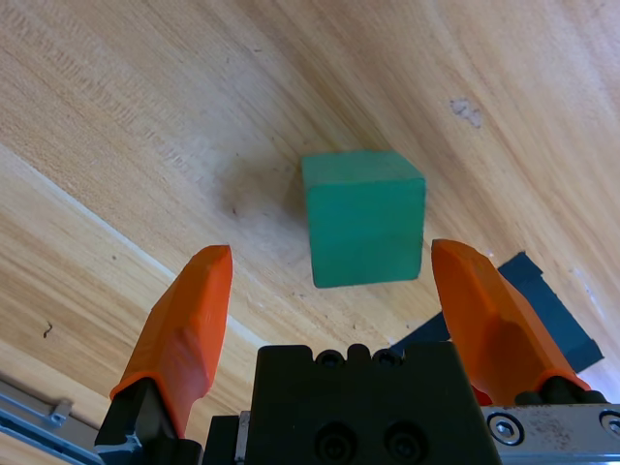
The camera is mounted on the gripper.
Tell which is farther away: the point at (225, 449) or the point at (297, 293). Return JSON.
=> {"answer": "point at (297, 293)"}
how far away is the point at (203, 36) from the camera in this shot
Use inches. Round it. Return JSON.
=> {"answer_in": 5}
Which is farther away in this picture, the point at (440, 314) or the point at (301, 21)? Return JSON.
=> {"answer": "point at (440, 314)"}
